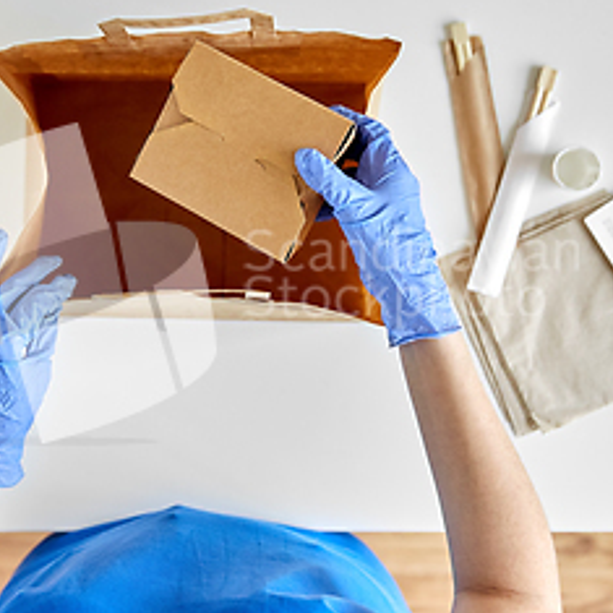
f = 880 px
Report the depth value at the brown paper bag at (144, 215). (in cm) 75.9 cm
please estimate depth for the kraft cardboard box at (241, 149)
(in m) 0.586 m
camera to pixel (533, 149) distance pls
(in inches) 28.8 in
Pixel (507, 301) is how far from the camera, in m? 0.737 m
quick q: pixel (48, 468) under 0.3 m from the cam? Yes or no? No
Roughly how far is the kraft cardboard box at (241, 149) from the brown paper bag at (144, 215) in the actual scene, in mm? 194 mm
